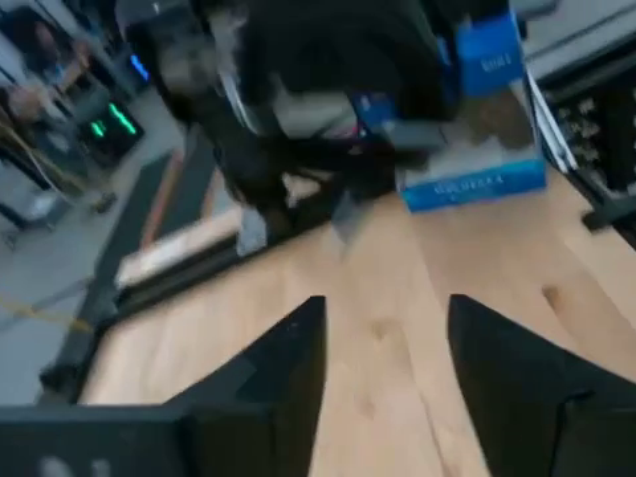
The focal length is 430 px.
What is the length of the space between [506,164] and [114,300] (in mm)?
674

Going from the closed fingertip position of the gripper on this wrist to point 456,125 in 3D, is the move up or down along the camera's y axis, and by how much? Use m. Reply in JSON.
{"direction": "up", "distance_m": 0.145}

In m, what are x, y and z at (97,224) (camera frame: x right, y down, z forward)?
(-1.847, -0.116, 3.777)

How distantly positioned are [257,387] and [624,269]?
411 millimetres

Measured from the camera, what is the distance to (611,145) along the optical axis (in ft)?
1.832

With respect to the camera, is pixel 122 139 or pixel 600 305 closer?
pixel 600 305

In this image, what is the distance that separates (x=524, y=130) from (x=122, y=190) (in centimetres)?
415.2

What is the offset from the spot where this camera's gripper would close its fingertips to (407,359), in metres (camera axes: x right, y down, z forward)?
(0.069, 0.100, 0.310)

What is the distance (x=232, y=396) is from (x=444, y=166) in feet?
1.592

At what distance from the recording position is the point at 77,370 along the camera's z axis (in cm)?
67.5

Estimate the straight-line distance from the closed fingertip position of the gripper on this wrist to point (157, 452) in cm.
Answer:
7.8

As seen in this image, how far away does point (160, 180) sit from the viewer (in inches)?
145.95

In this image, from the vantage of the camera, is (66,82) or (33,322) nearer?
(33,322)

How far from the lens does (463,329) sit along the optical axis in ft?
0.320

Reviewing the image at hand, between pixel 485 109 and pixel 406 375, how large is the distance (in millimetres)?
284

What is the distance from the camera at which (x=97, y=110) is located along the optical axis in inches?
180.80

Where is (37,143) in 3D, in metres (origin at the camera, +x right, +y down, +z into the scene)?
(-2.599, -0.882, 4.224)

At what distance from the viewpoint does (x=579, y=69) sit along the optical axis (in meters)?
0.541

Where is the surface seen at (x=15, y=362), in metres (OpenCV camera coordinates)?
(-1.877, 0.773, 2.819)

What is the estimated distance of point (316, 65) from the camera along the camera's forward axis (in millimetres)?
175

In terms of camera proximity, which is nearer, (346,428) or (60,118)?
(346,428)

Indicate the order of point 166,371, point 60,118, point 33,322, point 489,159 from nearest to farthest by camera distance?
point 489,159, point 166,371, point 33,322, point 60,118

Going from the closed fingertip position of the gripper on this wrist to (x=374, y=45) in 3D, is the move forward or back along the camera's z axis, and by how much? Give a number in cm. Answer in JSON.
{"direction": "forward", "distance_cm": 4.6}

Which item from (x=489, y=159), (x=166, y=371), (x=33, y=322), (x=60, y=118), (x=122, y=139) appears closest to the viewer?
(x=489, y=159)

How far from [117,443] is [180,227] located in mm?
2982

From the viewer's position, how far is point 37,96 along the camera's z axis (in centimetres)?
425.9

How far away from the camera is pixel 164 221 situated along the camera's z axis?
3.079 meters
